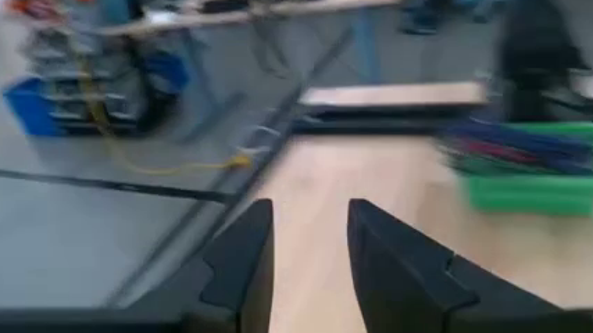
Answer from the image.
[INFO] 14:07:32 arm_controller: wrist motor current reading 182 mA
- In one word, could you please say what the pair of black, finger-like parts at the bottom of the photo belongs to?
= Gripper
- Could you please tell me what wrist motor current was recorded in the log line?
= The recorded wrist motor current was 182 mA.
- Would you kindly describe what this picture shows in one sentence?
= This blurry picture shows a black two-fingered gripper above a light wooden surface, with a green container on the right and a grey floor with assorted equipment in the background.
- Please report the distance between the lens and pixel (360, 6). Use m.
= 1.77
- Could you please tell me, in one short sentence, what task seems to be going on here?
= A gripper seems to be moving over a wooden work surface, perhaps to handle items there.
